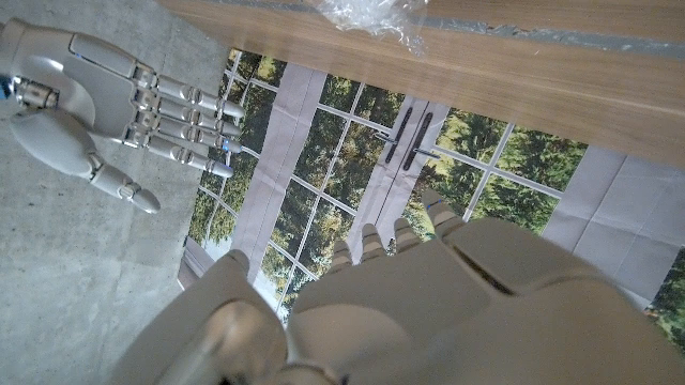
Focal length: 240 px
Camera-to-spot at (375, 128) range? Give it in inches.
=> 22.7 inches.
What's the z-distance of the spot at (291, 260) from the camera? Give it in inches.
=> 26.9 inches.
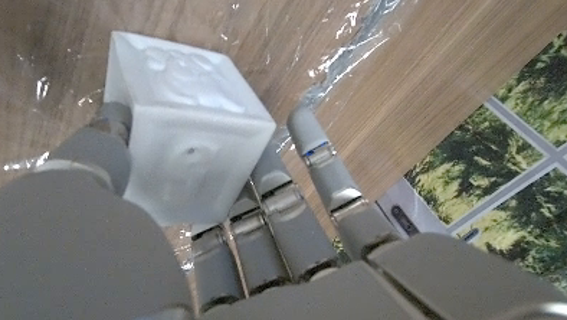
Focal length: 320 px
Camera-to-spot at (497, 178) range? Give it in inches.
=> 15.6 inches.
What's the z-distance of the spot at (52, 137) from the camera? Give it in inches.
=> 5.3 inches.
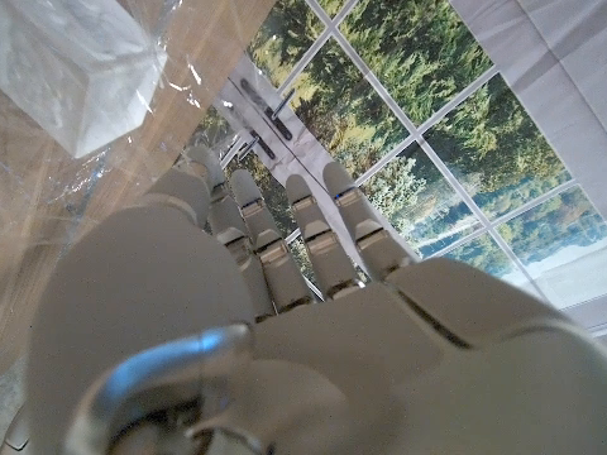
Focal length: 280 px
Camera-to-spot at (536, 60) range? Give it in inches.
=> 16.5 inches.
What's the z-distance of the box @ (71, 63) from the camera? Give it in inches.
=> 4.4 inches.
